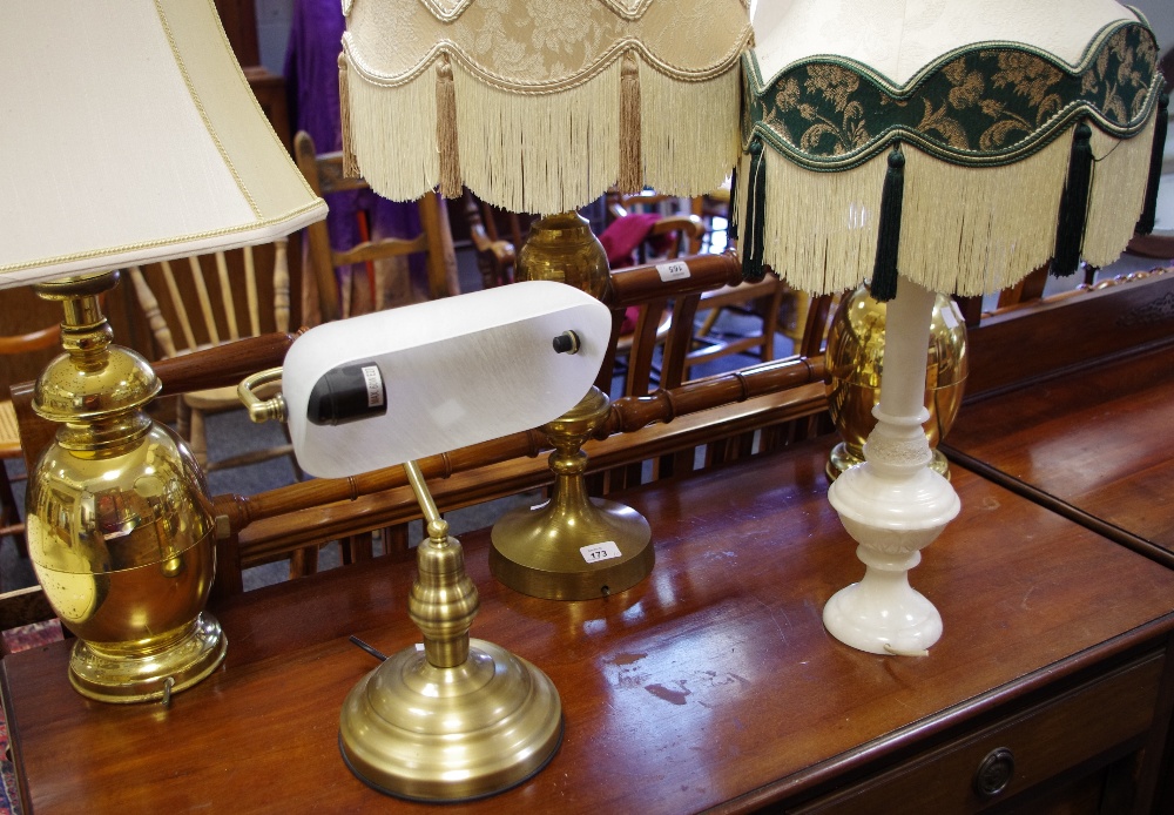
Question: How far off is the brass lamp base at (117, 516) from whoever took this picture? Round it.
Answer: 1.3 m

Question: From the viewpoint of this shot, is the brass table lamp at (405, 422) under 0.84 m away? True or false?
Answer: false

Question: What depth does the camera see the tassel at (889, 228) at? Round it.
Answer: 1.2 m

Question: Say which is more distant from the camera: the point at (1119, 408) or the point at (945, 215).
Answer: the point at (1119, 408)

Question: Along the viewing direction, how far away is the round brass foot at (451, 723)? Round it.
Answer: 1.3 m

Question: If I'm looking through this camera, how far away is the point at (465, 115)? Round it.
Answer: 1.3 m

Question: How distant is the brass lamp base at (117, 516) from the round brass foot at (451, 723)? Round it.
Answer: 0.3 m

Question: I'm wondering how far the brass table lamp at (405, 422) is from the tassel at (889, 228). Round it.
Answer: 0.4 m

